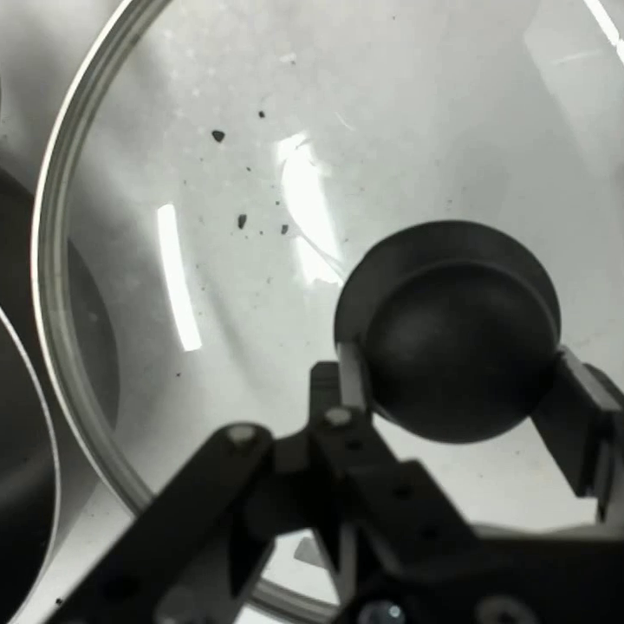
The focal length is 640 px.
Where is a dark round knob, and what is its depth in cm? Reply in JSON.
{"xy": [448, 302], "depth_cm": 15.5}
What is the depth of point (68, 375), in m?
0.222
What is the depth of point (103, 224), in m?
0.313
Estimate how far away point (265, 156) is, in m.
0.302
